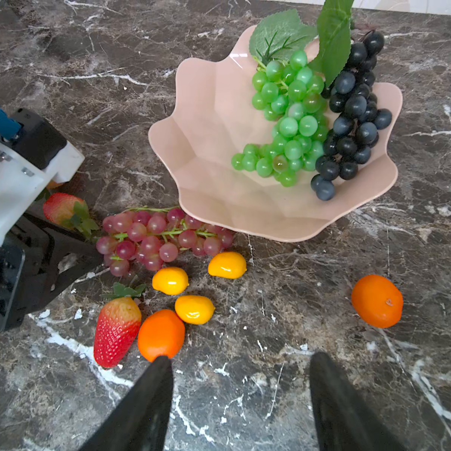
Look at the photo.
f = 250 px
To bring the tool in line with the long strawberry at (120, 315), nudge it left.
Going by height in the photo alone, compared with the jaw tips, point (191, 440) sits lower.
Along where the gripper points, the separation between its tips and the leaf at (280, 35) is 26.1 cm.
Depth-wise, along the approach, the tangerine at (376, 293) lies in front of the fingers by 11.1 cm.
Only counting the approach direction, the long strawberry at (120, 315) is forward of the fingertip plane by 11.5 cm.
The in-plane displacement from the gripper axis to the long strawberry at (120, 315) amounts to 11.1 cm left and 9.1 cm down.
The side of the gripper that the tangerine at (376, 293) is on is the right.
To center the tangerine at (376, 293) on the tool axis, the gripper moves 12.1 cm right and 6.6 cm down.
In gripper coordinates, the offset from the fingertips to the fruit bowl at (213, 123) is 3.2 cm left, 5.0 cm up and 27.3 cm forward.
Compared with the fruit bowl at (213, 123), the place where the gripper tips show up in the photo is lower.
